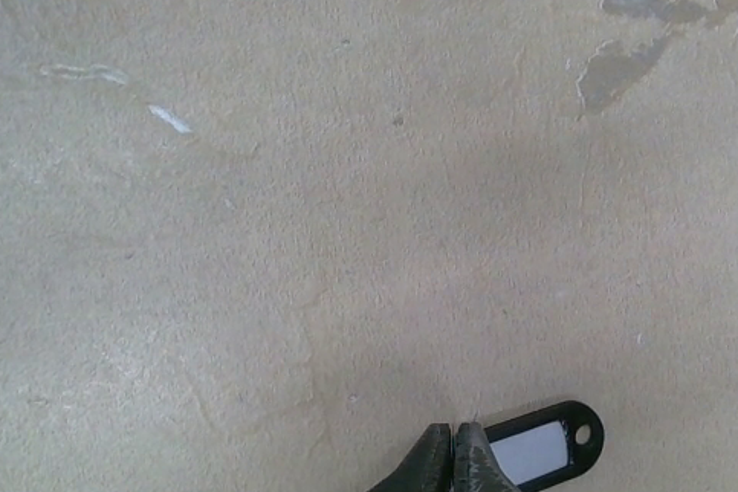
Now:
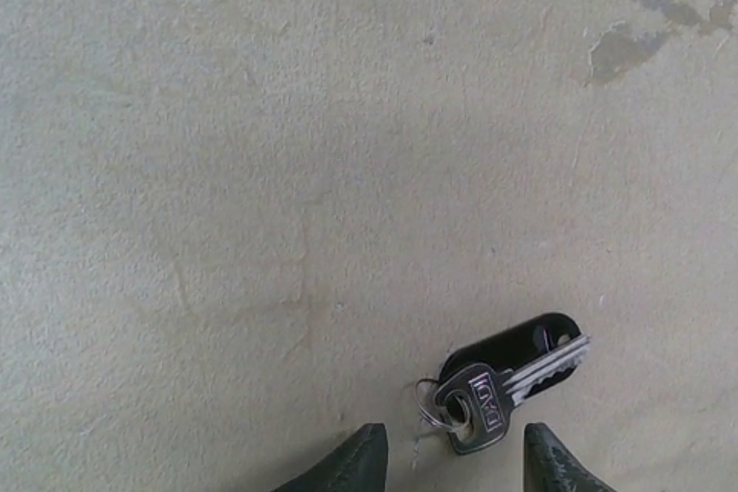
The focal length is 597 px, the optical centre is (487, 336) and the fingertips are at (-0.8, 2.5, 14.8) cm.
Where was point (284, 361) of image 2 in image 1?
[308, 459]
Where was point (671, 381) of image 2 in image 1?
out of view
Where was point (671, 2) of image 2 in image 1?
[666, 3]
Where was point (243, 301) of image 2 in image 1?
[260, 410]
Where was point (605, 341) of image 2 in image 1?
[653, 380]
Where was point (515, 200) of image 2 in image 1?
[520, 256]
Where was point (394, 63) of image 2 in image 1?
[367, 153]
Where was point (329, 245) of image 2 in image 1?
[332, 341]
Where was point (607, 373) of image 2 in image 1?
[661, 414]
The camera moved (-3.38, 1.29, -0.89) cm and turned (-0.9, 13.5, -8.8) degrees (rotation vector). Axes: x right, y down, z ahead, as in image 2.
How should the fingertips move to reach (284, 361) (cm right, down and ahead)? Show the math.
In image 1: (308, 459)
Lens distortion: small
Without the rotation = (308, 459) rotated by (0.9, -13.5, 8.8) degrees = (122, 419)
Disparity in x = 122 - 284 = -162 px
Pixels from centre = 122 - 487 = -365 px
Depth = (focal length × move right - pixels from centre × move ahead) / disparity = (597 × (-3.38) - (-365) × (-0.89)) / (-162) = (-2017.86 - 324.85) / (-162) = -2342.71 / (-162) = 14.5 cm
Right of the camera = (x - centre x) × depth / focal length = (284 - 487) × 14.5 / 597 = -4.9 cm
Down from the camera = (y - centre y) × depth / focal length = (361 - 336) × 14.5 / 597 = 0.6 cm
From the fingertips = (right, down, depth) - fingertips = (-4.9, 0.6, 14.5) - (-0.8, 2.5, 14.8) = (-4.1, -1.9, -0.3) cm
Is that point where the fingertips would close? maybe
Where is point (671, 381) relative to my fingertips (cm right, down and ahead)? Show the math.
In image 1: out of view, so can't triangulate
Estimated depth ≈ 20.8 cm
Right of the camera = (x - centre x) × depth / focal length = (671 - 487) × 20.8 / 597 = 6.4 cm
Down from the camera = (y - centre y) × depth / focal length = (381 - 336) × 20.8 / 597 = 1.6 cm
From the fingertips = (right, down, depth) - fingertips = (6.4, 1.6, 20.8) - (-0.8, 2.5, 14.8) = (7.2, -0.9, 6.0) cm
Is that point where the fingertips would close? no
